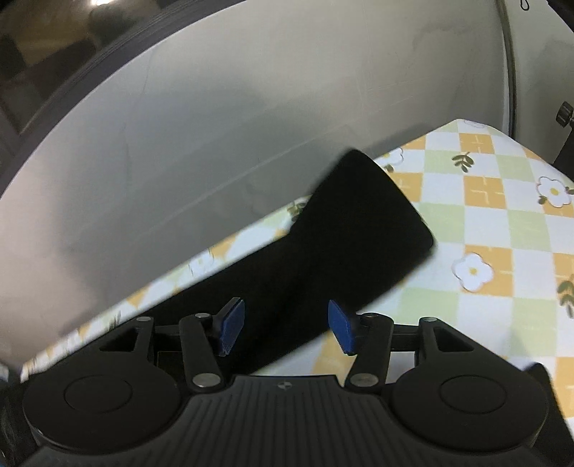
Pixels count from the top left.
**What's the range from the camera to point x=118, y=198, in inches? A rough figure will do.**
16

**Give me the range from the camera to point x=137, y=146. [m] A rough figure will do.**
0.37

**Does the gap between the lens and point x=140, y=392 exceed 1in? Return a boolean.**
true

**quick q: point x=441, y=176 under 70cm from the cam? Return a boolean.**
true

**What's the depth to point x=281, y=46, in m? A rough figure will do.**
0.35

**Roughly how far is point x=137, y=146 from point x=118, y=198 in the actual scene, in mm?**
106

